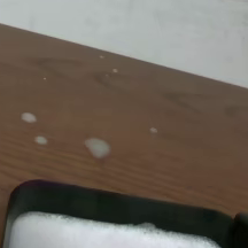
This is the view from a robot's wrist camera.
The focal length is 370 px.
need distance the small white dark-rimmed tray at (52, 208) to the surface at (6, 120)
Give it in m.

0.132

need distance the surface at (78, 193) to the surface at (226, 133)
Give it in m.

0.282

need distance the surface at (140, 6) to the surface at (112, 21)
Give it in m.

0.048

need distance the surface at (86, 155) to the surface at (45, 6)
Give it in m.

0.278

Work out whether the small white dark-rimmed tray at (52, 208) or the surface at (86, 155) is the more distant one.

surface at (86, 155)

